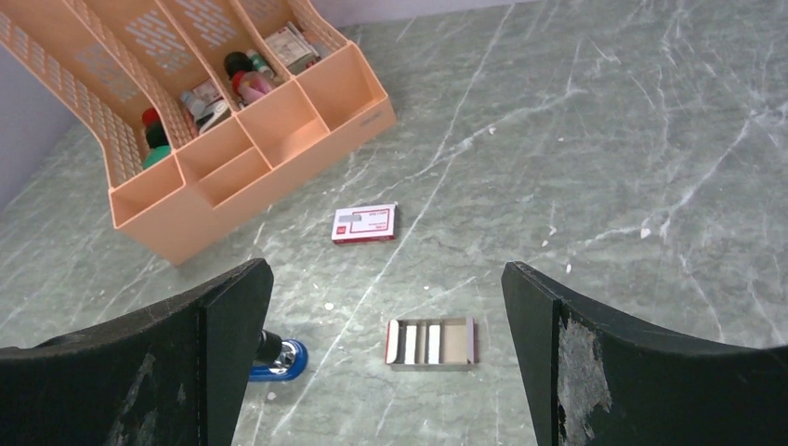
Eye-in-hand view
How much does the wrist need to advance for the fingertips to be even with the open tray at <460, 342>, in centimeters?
About 6.2 centimeters
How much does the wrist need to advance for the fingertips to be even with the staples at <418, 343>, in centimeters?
About 6.4 centimeters
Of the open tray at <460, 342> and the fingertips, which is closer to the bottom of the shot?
The open tray at <460, 342>
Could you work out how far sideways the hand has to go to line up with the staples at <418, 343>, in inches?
0.8 inches right
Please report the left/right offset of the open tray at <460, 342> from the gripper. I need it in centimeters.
5.6 centimeters right
